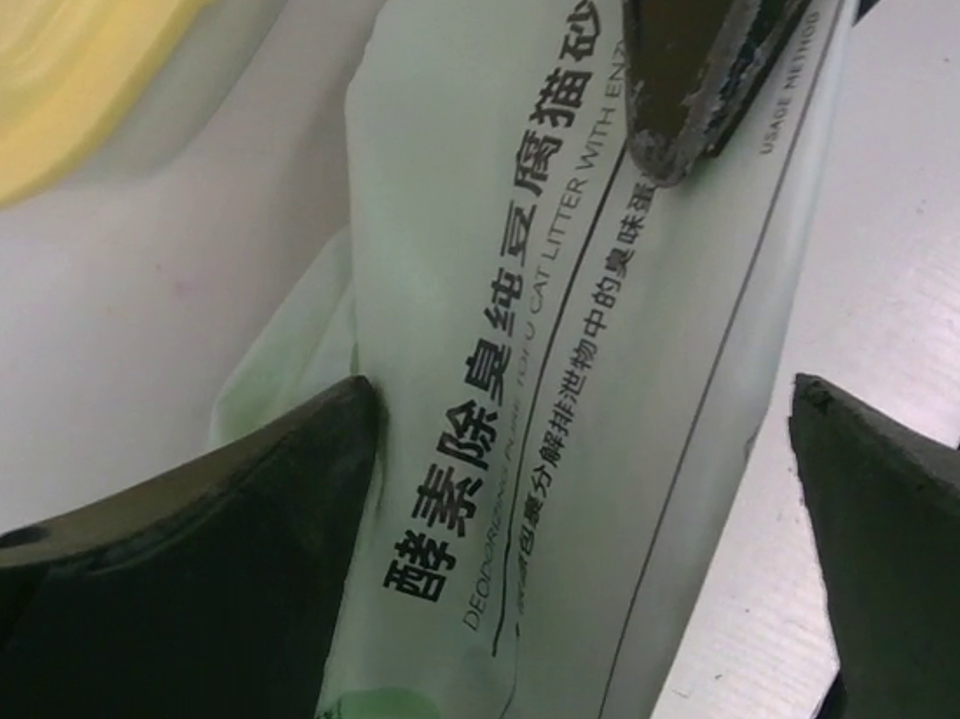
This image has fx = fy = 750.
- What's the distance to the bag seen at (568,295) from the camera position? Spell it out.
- twelve centimetres
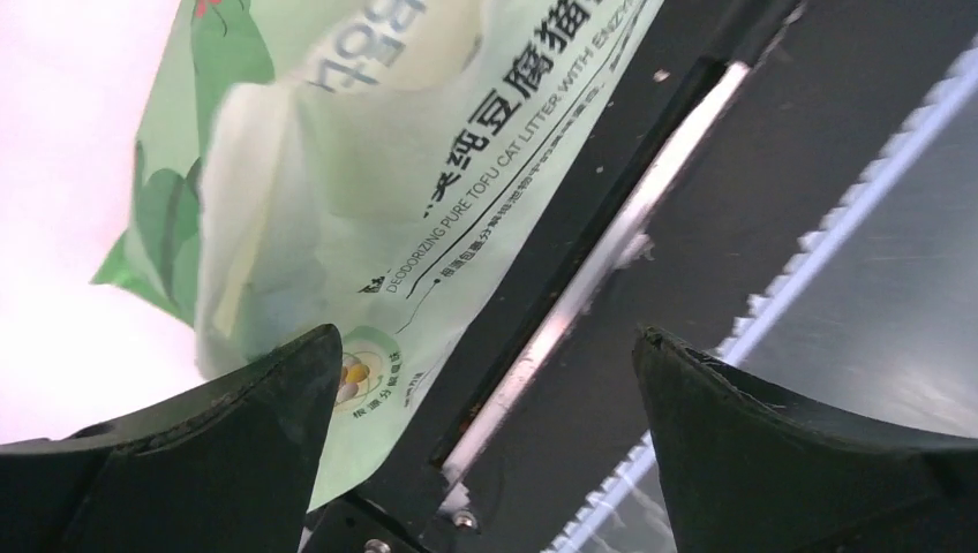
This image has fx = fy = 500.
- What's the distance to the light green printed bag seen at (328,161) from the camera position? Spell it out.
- eleven centimetres
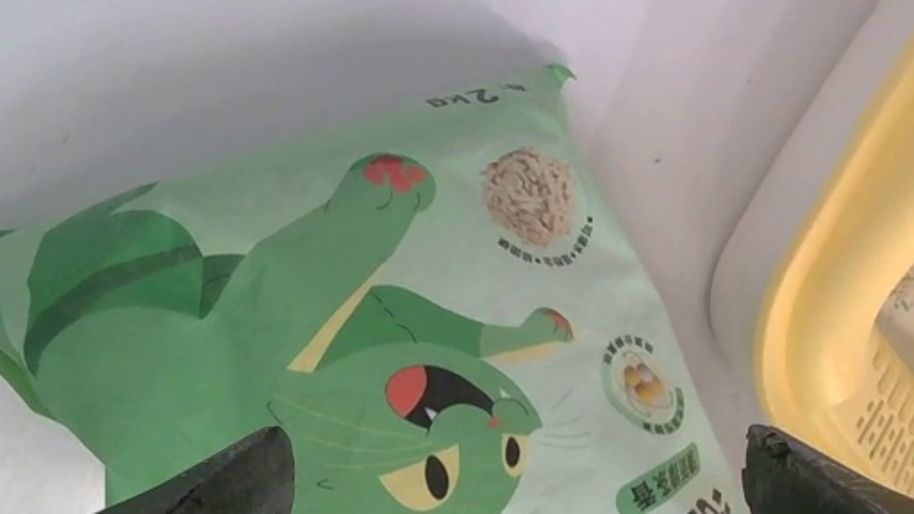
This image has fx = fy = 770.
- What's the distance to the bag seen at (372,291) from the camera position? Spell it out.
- twenty-four centimetres
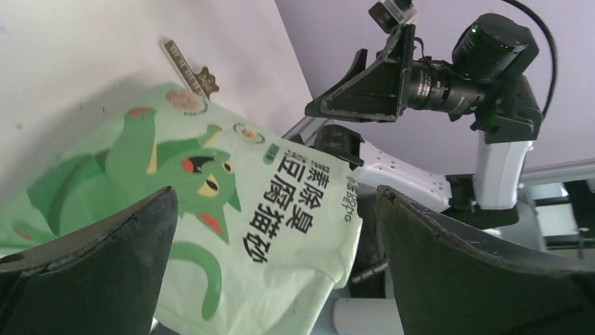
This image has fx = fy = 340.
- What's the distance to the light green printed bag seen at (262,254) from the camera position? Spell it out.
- twenty-eight centimetres
